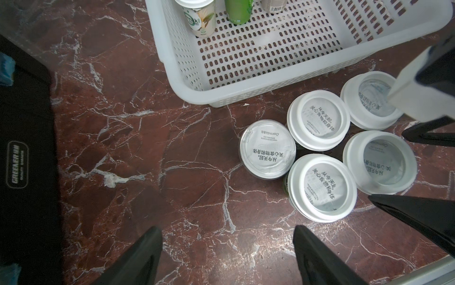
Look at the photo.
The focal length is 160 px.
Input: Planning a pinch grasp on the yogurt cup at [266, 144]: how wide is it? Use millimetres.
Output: 70 millimetres
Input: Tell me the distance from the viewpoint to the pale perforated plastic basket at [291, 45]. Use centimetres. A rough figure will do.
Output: 30 centimetres
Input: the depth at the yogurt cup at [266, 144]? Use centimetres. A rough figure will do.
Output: 21 centimetres
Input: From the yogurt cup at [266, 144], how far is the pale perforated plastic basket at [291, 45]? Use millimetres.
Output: 207 millimetres
